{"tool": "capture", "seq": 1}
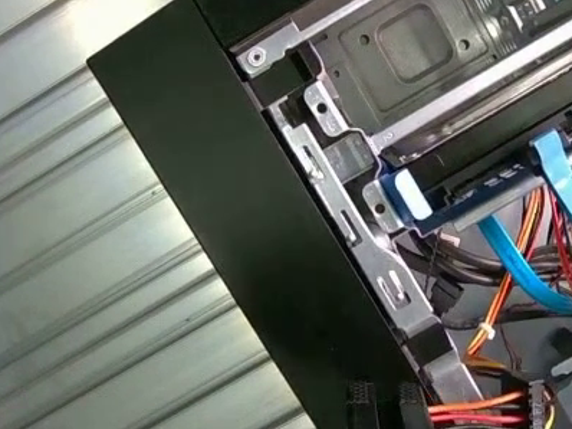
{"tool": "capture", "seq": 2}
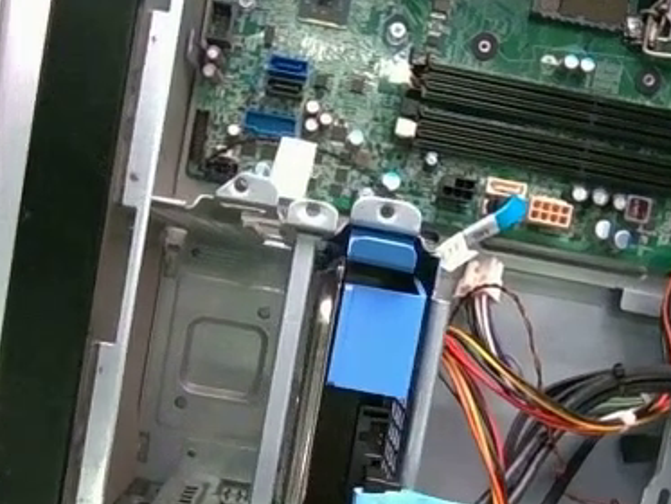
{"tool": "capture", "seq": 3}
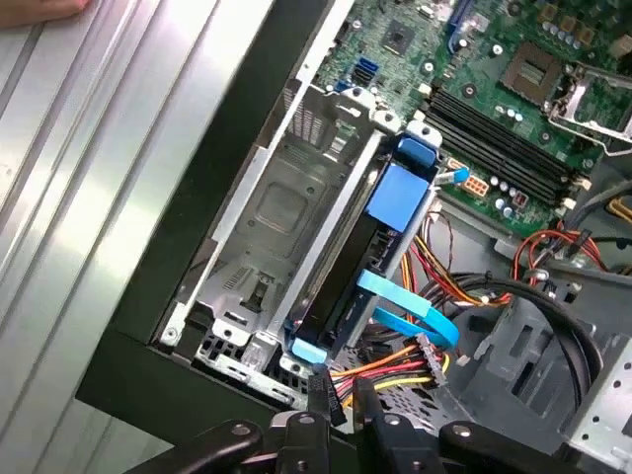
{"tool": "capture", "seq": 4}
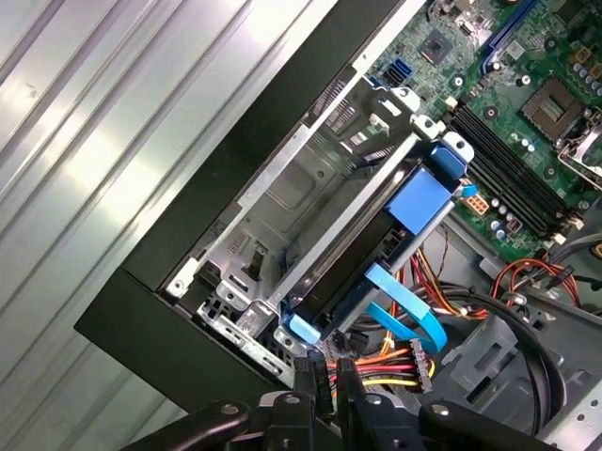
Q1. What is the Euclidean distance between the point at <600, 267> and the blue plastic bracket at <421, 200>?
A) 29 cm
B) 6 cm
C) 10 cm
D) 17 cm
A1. A

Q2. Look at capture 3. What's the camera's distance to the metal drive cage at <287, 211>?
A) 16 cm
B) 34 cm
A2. B

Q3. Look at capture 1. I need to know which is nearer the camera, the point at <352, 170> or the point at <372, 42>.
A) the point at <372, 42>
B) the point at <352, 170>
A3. B

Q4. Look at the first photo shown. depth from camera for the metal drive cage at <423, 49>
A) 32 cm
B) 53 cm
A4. A

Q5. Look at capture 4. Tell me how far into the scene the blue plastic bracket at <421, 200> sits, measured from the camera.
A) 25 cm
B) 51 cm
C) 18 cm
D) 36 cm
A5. C

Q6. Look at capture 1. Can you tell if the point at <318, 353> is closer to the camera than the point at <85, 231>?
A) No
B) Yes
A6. B

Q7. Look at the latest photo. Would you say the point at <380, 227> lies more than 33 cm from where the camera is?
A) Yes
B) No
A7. B

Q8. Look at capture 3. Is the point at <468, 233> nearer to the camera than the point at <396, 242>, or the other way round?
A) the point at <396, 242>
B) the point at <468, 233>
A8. A

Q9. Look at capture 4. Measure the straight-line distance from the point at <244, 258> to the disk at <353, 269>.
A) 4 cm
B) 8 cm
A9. B

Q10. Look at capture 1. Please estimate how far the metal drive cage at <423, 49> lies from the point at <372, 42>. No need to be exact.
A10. 3 cm

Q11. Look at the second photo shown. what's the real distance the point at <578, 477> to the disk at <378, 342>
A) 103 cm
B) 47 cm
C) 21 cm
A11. C

